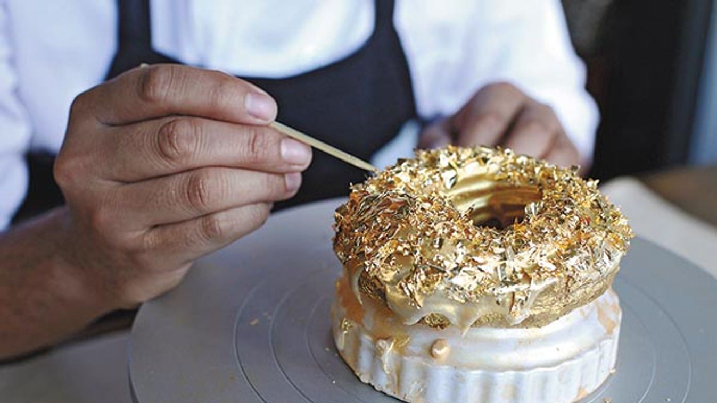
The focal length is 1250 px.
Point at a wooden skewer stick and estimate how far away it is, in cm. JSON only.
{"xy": [323, 147], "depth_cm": 44.2}
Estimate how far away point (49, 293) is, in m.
0.495
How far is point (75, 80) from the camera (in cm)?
56.8
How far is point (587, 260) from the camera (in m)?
0.396
